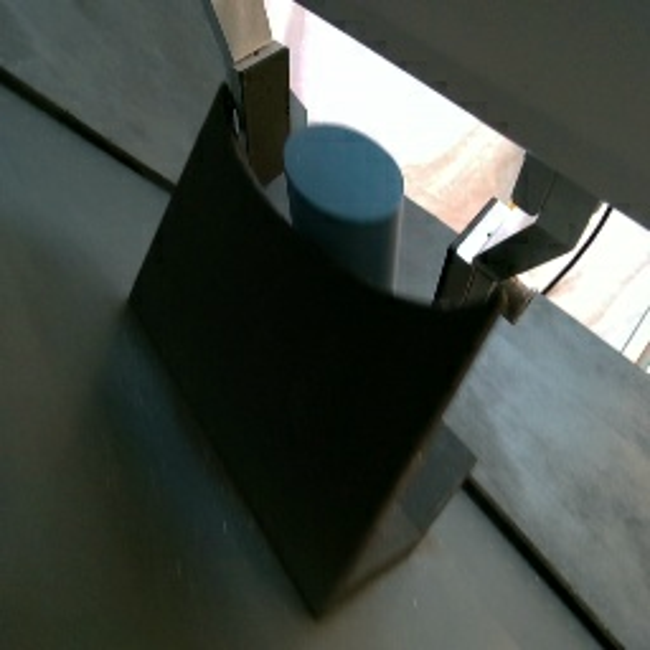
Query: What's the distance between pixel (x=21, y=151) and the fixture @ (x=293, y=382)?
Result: Looks like 19.0 cm.
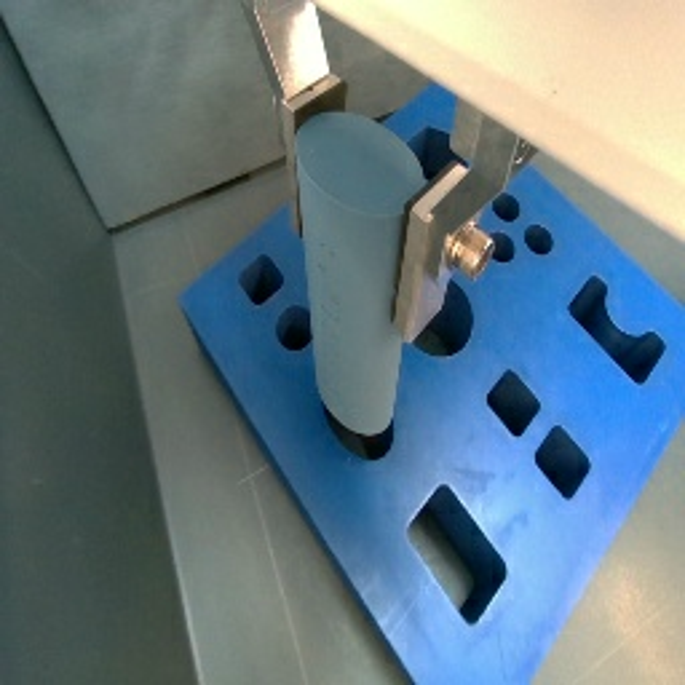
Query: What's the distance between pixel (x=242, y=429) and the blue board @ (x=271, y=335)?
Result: Looks like 6.0 cm.
